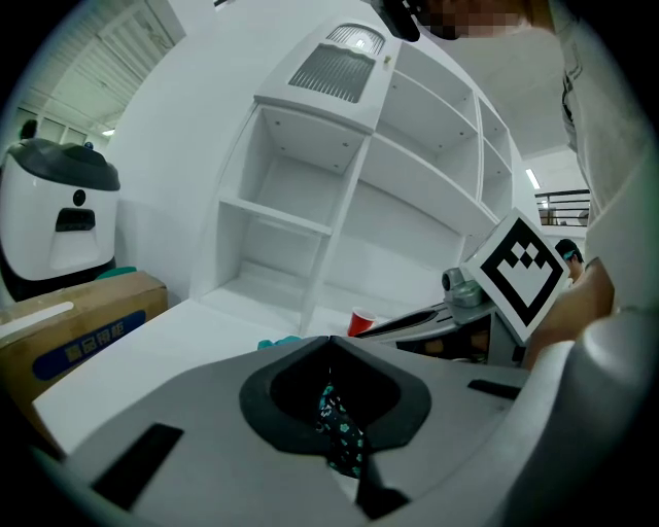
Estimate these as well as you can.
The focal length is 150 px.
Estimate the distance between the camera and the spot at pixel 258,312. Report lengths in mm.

Approximately 384mm.

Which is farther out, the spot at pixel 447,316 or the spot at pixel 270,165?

The spot at pixel 270,165 is more distant.

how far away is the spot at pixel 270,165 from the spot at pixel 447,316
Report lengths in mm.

Looks like 624mm.

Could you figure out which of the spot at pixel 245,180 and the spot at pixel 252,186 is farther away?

The farther one is the spot at pixel 252,186.

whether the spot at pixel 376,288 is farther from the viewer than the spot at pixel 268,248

yes

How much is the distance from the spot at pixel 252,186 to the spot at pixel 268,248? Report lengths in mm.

They're about 219mm apart.

